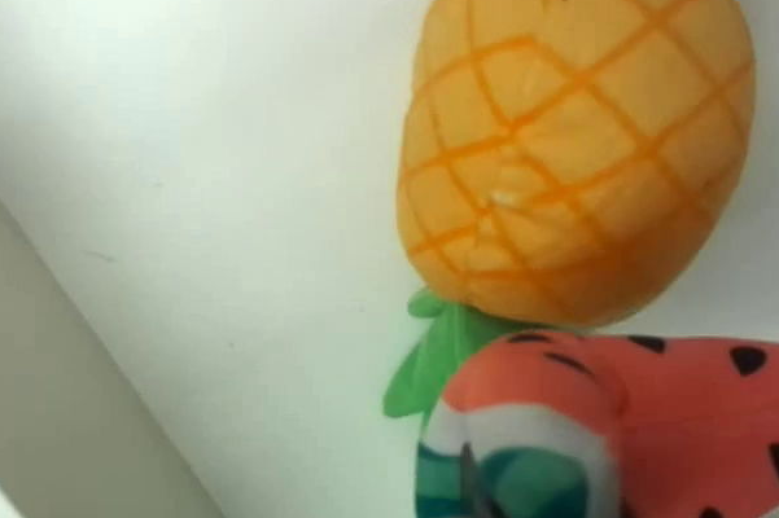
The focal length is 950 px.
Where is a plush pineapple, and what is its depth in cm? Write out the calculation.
Pixel: (580, 127)
Edges: (401, 160), (738, 179)
Size in the image = √((738 − 401)² + (179 − 160)²) = 338 px
Physical size ≈ 7.8 cm
Depth = focal length × physical size ÷ size in the image = 950 × 7.8 ÷ 338 = 21.9 cm
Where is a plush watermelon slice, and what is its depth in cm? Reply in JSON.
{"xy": [748, 425], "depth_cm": 16.8}
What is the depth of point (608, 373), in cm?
16.0
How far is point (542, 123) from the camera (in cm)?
20.8
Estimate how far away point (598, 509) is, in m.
0.136
